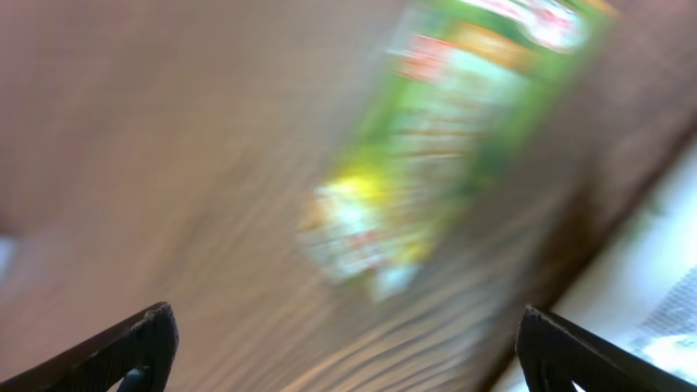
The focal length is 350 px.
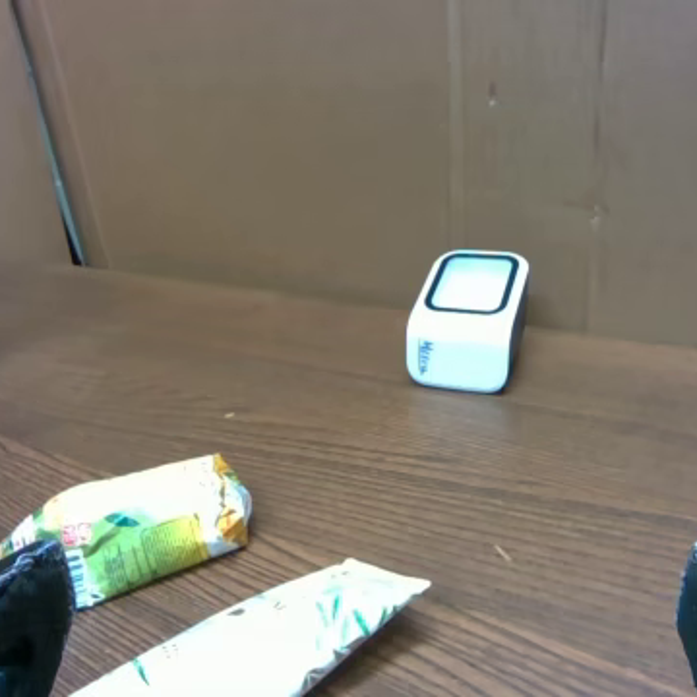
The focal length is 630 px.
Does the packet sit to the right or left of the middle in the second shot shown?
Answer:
left
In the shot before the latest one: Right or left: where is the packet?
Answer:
right
